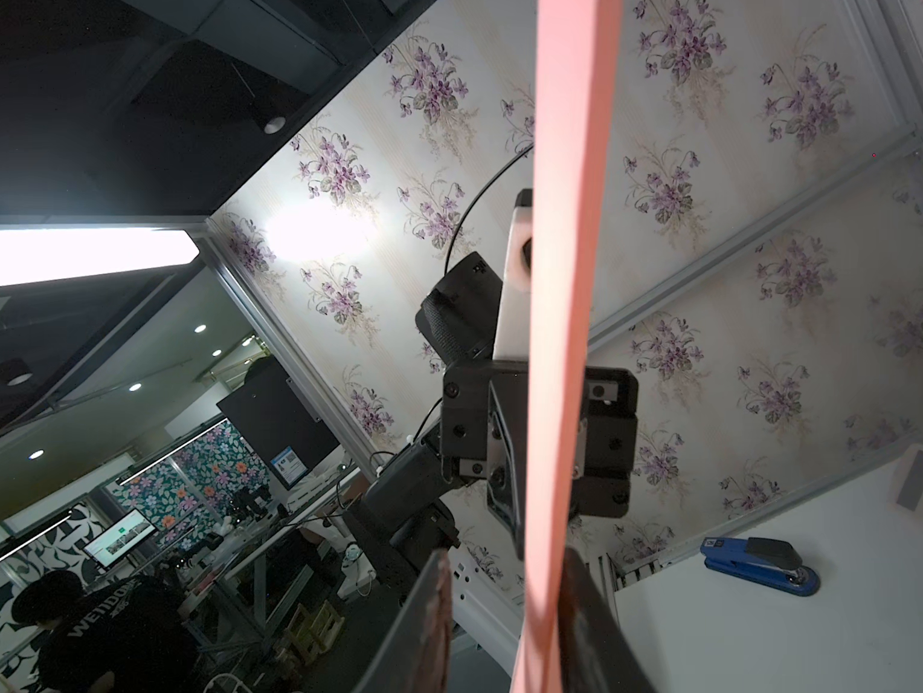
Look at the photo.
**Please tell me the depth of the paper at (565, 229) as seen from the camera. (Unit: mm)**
58 millimeters

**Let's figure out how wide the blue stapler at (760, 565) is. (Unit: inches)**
2.7 inches

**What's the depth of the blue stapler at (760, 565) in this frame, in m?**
0.584 meters

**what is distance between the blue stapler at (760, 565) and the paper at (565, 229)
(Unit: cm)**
71.7 centimeters

